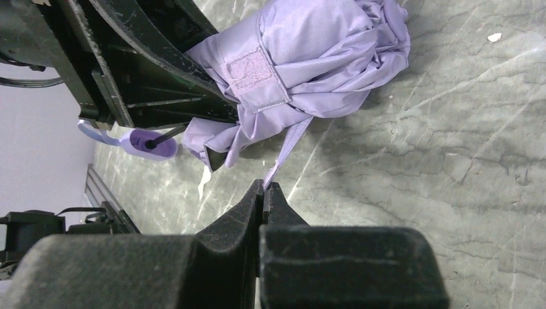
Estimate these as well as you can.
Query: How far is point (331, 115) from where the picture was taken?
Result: 145 millimetres
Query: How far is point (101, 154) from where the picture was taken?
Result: 601 millimetres
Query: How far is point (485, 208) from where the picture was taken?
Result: 116 millimetres
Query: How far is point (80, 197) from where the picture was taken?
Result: 674 millimetres
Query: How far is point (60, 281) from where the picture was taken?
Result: 30 millimetres
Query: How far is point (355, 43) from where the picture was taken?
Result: 123 millimetres
